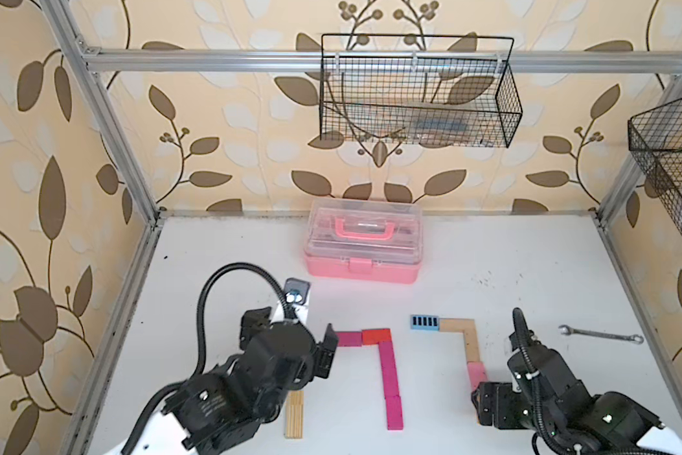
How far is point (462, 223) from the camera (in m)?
1.217
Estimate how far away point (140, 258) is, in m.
1.204
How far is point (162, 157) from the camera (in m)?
1.129
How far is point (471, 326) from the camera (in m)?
1.029
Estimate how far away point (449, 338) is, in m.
1.006
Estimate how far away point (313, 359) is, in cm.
65.6
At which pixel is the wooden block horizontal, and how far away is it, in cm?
(466, 325), 102.0 cm
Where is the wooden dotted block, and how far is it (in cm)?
(473, 350), 98.0 cm
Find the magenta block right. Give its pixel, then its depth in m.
(390, 383), 0.929 m
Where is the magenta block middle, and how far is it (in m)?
(388, 360), 0.970 m
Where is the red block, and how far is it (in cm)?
(372, 337), 99.3 cm
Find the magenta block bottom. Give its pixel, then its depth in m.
(395, 417), 0.889 m
